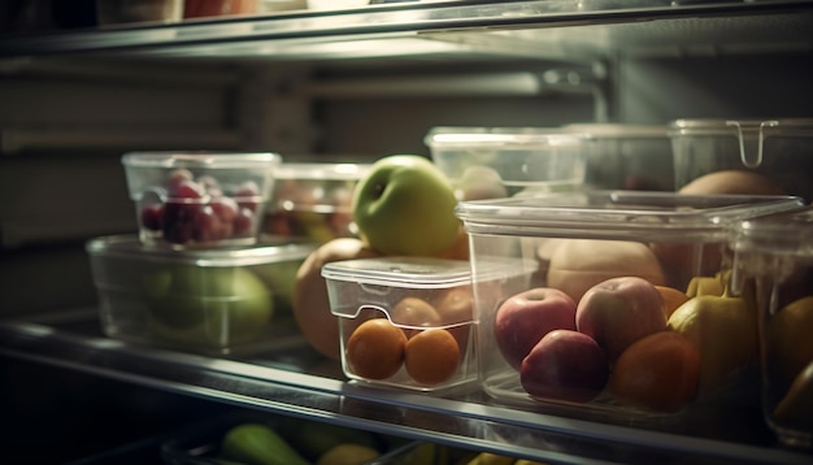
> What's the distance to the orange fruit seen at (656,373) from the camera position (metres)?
1.145 m
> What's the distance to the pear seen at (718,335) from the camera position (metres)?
1.154 m
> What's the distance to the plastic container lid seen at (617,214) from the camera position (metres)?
1.180 m
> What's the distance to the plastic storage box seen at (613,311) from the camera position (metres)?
1.171 m
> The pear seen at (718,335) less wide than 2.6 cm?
no
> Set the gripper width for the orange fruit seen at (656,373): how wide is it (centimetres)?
7.4 cm
